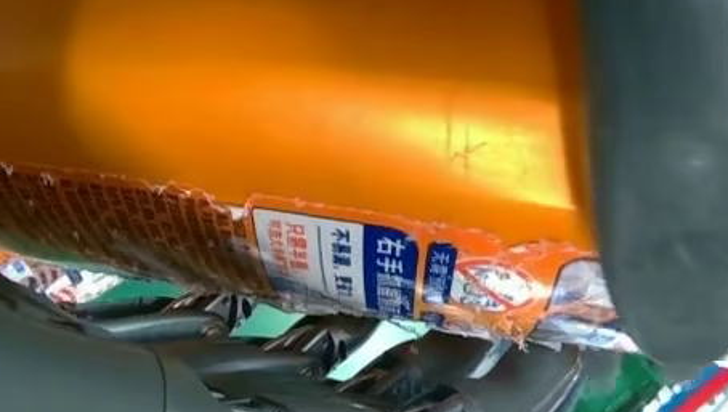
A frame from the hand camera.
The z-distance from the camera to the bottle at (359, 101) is 8.5 cm.
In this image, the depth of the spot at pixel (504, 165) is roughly 8.3 cm.
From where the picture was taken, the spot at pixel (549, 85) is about 8.2 cm away.
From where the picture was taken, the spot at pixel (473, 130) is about 8.3 cm away.
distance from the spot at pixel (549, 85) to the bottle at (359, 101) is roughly 2.2 cm
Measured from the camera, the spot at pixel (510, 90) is 8.2 cm away.
